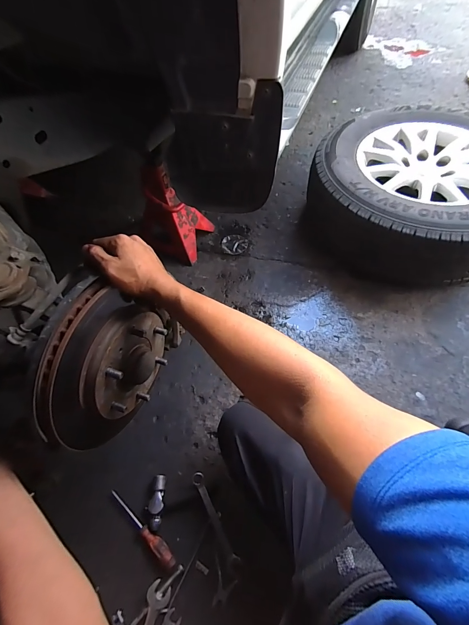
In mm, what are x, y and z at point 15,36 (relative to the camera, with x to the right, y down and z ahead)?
(-363, -458, 500)

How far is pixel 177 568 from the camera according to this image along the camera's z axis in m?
0.652

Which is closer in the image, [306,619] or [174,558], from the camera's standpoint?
[306,619]

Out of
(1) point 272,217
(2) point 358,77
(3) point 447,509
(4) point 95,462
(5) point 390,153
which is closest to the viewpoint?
(3) point 447,509

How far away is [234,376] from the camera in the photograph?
353 millimetres

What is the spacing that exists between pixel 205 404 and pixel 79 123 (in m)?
0.772

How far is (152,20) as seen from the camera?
47.2 cm

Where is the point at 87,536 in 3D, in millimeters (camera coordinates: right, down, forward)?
(-331, 503, 676)

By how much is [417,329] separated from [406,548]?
0.901 meters

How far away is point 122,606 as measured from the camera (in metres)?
0.634

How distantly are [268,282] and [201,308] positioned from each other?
28.71 inches

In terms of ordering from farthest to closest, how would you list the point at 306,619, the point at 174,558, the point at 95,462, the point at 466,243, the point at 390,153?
the point at 390,153
the point at 466,243
the point at 95,462
the point at 174,558
the point at 306,619

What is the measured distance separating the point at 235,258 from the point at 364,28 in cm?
187.8

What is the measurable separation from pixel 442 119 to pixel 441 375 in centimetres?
90.5

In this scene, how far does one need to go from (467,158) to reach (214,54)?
98.1 cm

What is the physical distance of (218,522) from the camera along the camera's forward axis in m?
0.692

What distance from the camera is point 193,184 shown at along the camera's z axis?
73.2 centimetres

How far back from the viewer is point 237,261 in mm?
1146

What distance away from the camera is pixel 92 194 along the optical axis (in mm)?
1178

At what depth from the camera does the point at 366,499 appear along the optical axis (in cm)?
19.5

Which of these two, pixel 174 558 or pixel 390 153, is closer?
pixel 174 558

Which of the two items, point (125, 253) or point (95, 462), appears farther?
point (95, 462)

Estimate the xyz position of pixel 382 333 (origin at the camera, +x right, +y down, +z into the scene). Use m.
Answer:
(0.460, 0.067, 0.937)
